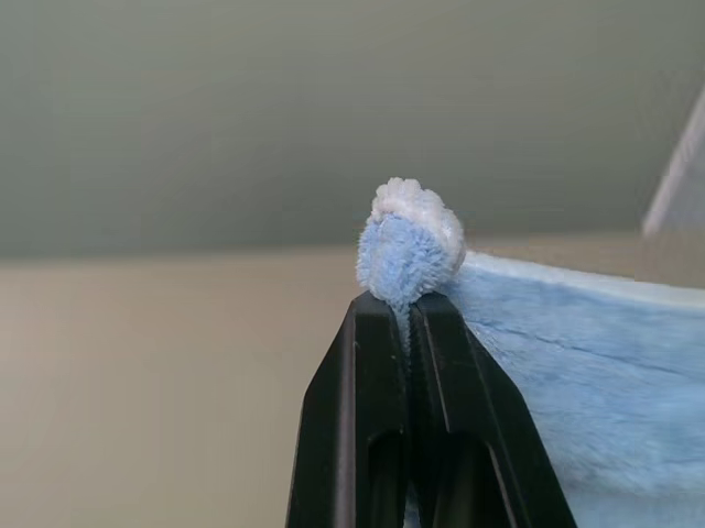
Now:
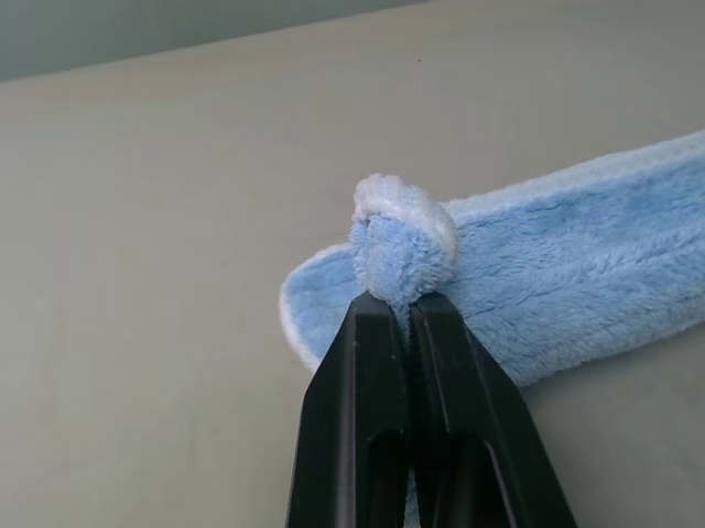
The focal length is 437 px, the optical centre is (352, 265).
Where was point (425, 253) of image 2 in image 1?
moved
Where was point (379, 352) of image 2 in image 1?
on the gripper
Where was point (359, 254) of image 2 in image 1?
moved
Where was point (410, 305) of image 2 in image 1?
moved
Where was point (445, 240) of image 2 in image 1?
moved
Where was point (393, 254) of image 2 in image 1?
moved
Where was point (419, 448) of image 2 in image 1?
on the gripper
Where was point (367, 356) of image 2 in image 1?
on the gripper
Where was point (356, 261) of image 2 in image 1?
moved
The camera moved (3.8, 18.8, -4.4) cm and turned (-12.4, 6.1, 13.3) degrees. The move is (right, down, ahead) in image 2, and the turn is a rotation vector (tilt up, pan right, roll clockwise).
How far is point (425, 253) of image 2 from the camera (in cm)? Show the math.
Match in image 1: it moved, so can't triangulate
Depth by eye ≈ 8.3 cm
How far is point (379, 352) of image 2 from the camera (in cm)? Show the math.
Match in image 1: it moves with the camera, so can't triangulate
Depth by eye ≈ 7.0 cm
